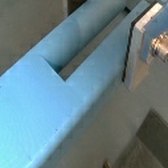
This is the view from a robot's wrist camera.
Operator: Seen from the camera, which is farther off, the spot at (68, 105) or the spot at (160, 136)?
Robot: The spot at (160, 136)
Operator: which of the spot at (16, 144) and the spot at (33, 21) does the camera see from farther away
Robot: The spot at (33, 21)
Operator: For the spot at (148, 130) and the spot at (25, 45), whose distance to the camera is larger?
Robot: The spot at (25, 45)
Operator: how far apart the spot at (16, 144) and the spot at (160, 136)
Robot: About 9.3 inches
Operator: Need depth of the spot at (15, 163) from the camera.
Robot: About 4.0 inches
